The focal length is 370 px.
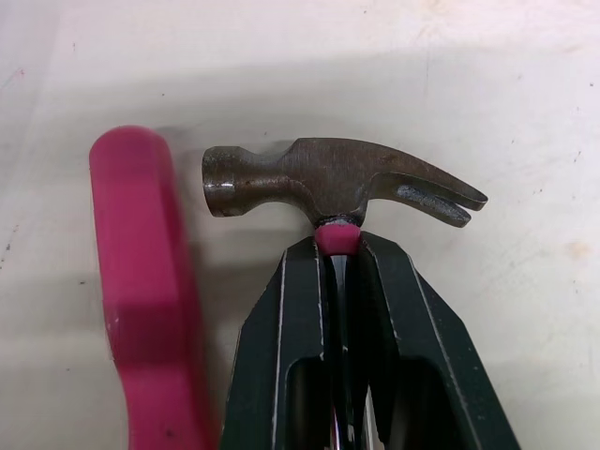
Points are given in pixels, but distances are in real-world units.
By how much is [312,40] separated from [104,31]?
80mm

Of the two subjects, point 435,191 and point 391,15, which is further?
point 391,15

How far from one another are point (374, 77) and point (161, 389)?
115mm

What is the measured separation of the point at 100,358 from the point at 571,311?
125 mm

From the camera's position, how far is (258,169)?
0.095 meters

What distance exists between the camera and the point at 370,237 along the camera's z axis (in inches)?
3.53

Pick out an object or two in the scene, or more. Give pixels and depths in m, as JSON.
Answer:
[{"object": "hammer", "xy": [328, 178], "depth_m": 0.096}, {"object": "screwdriver", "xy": [142, 280], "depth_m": 0.086}]

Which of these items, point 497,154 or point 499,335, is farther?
point 497,154

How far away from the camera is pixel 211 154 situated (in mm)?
96

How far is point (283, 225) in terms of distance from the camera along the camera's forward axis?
106 mm

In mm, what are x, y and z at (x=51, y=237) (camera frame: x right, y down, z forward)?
(-74, 4, 109)

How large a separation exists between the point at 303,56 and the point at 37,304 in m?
0.115

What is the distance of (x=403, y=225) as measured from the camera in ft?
0.341

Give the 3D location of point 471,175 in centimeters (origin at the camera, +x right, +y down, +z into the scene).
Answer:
(5.3, -1.5, 11.1)

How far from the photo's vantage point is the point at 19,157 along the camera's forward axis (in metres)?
0.120

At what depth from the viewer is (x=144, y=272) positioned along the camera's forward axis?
8.7cm

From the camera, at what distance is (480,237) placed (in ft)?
0.341
